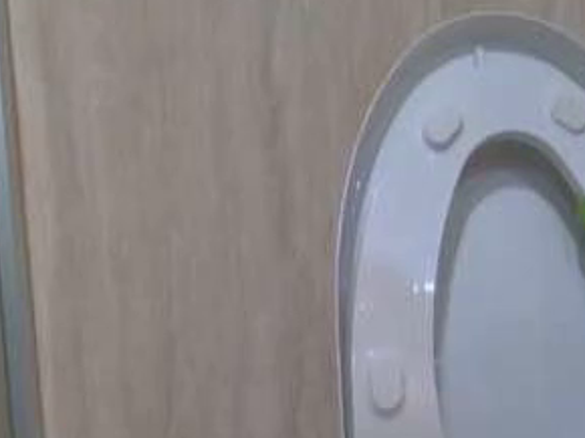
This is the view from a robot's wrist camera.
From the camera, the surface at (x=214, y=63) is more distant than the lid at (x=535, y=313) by 290 millimeters.
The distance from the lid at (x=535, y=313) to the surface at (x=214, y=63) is 518 millimeters.
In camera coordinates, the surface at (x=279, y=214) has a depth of 947 millimeters.
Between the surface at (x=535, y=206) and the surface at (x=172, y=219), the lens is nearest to the surface at (x=535, y=206).
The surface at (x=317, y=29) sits 959 millimeters from the camera.
